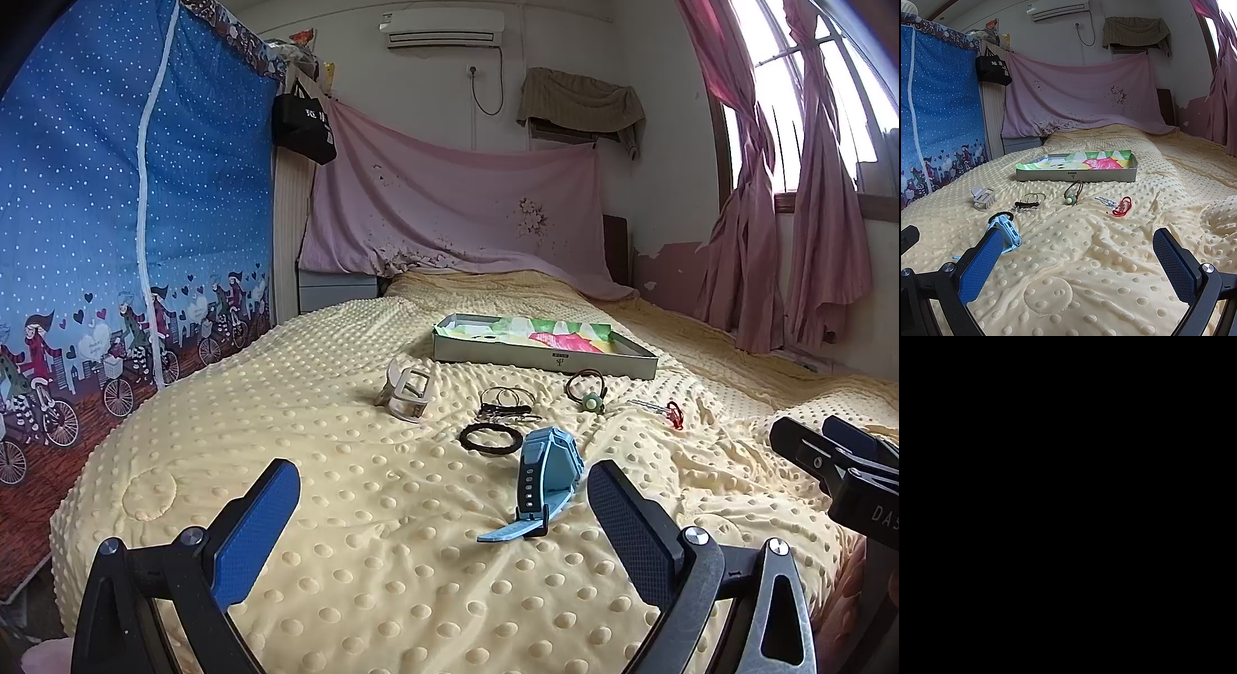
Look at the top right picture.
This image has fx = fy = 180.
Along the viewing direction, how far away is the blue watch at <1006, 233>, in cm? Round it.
24 cm
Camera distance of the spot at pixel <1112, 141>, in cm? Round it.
107 cm
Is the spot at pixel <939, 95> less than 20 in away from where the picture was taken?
No
